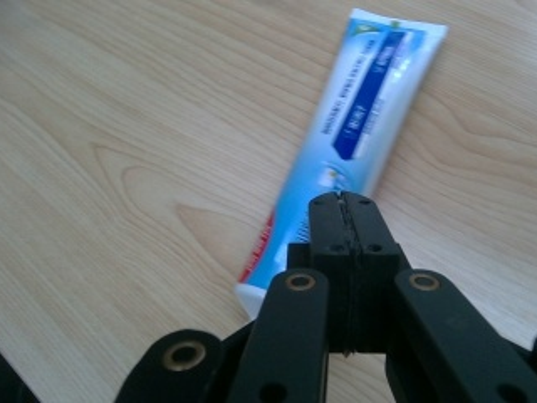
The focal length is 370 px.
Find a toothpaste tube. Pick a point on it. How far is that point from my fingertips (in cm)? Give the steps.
Where the fingertips would meet: pixel (337, 222), depth: about 11.2 cm
Toothpaste tube: pixel (388, 47), depth: about 20.2 cm
Ahead = object depth - fingertip depth = 20.2 - 11.2 = 9.0 cm
Right of the fingertips: about 3.6 cm
Down from the fingertips: about -9.2 cm
Total distance = sqrt(ahead^2 + right^2 + down^2) = sqrt(9.0^2 + 3.6^2 + (-9.2)^2) = 13.4 cm
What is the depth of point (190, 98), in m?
0.225
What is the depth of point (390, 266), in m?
0.077
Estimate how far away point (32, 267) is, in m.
0.186
